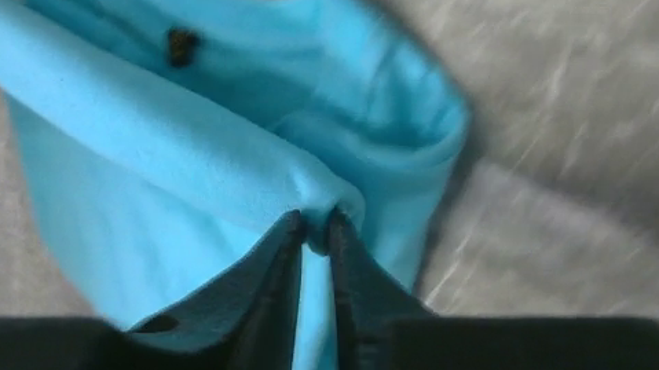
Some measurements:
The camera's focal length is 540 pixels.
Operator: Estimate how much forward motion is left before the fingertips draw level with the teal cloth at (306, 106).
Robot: 5.7 cm
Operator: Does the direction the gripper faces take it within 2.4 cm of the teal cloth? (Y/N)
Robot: Y
